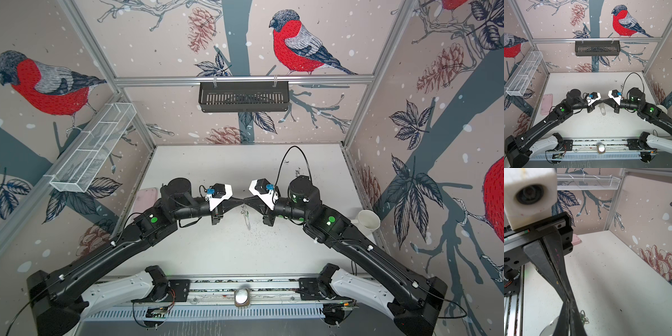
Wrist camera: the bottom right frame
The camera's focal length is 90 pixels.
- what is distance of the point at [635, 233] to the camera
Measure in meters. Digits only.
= 0.74
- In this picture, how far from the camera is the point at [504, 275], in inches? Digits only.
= 14
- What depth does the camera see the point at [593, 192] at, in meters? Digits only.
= 0.70
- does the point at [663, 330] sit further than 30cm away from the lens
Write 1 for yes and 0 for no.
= 1
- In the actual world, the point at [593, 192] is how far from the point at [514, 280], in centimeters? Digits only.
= 72
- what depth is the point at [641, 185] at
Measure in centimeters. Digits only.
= 65
